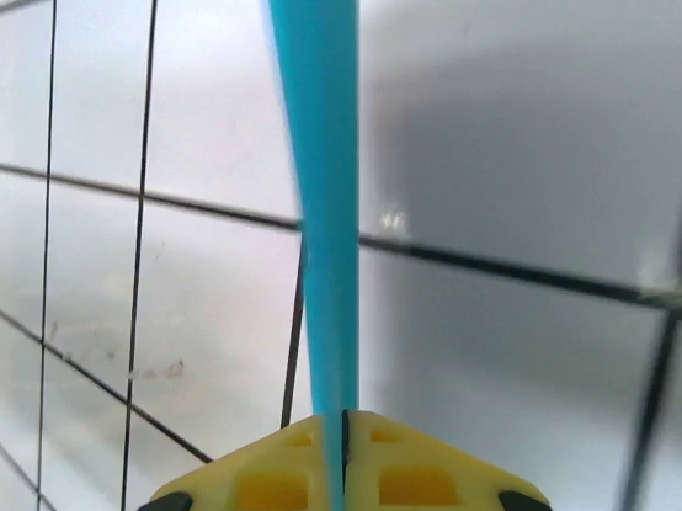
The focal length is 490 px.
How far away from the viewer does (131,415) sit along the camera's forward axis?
0.23 m

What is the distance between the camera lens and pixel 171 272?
0.20 metres

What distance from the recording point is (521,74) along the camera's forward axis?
0.377ft

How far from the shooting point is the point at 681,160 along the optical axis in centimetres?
9.7

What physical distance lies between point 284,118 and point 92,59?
140 millimetres

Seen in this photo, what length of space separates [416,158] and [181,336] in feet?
0.41

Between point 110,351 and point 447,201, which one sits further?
point 110,351

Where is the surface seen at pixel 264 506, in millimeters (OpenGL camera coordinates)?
(-12, -38, -73)

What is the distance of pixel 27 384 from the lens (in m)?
0.31

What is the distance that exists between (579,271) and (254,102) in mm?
118

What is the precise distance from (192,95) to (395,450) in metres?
0.16

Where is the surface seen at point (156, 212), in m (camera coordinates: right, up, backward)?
(-0.080, 0.019, -0.209)

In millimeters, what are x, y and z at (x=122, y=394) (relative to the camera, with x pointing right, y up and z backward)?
(-107, -68, -234)

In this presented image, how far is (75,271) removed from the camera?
25.9cm

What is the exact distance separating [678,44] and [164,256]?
0.608ft

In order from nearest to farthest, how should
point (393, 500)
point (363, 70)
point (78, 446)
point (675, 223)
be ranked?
1. point (393, 500)
2. point (675, 223)
3. point (363, 70)
4. point (78, 446)

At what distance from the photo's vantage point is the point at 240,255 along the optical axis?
0.18 metres

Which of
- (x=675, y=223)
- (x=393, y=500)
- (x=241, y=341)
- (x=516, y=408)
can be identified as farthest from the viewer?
(x=241, y=341)

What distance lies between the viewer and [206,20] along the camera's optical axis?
0.604 ft

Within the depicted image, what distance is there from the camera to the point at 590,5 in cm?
10.6

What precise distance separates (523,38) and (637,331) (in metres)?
0.07

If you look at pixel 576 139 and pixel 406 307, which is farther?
pixel 406 307

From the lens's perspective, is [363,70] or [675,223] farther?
[363,70]
